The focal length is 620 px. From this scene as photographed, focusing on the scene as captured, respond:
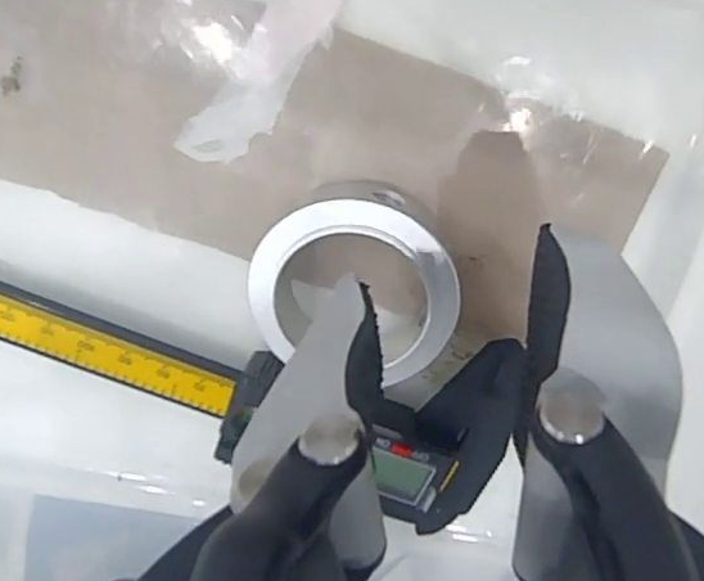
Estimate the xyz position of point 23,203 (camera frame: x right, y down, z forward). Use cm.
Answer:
(-7.9, -2.1, 16.2)

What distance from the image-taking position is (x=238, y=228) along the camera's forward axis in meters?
0.158

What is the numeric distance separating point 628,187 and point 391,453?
91 mm

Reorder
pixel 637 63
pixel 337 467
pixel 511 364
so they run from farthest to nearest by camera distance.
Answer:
1. pixel 511 364
2. pixel 637 63
3. pixel 337 467

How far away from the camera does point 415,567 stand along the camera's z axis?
196 mm

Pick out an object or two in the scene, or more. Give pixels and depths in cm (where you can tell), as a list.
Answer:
- brown sheet [23, 53]: 14.7 cm
- silver ring [357, 212]
- caliper [8, 319]: 16.7 cm

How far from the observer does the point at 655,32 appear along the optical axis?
0.417 ft

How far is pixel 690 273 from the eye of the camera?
148 millimetres

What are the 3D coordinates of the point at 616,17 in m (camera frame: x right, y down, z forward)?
(0.057, -0.060, 0.127)

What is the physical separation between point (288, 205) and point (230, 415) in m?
0.057

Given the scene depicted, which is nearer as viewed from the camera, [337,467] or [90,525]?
[337,467]

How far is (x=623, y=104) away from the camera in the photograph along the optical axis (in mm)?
134

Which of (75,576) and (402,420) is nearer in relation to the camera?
(402,420)

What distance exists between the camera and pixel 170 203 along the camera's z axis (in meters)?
0.157

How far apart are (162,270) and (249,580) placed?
10.7 cm

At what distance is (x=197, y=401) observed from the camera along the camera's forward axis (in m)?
0.172

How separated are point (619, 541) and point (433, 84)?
10.4cm

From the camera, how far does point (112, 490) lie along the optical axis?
7.80 inches
